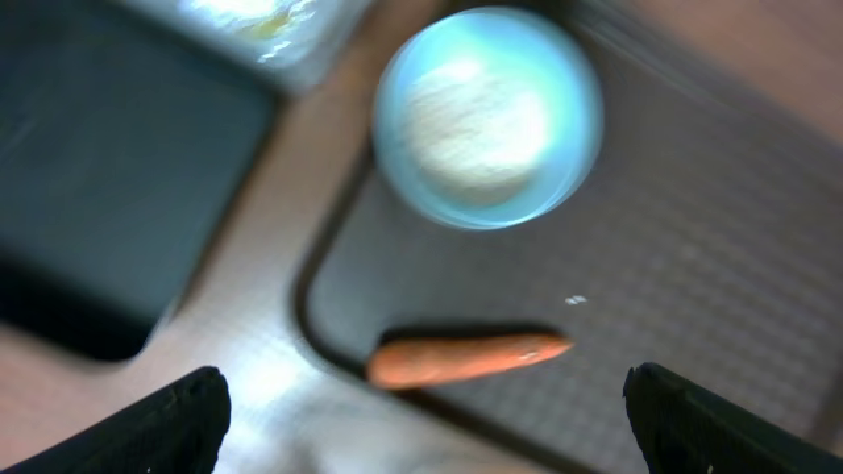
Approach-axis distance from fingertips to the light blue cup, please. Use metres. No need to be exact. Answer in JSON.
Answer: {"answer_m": 0.21}
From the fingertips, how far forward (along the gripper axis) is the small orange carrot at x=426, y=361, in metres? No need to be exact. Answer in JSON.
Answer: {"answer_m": 0.13}
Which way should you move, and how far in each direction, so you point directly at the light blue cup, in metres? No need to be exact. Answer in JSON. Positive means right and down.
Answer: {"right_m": 0.05, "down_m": -0.07}
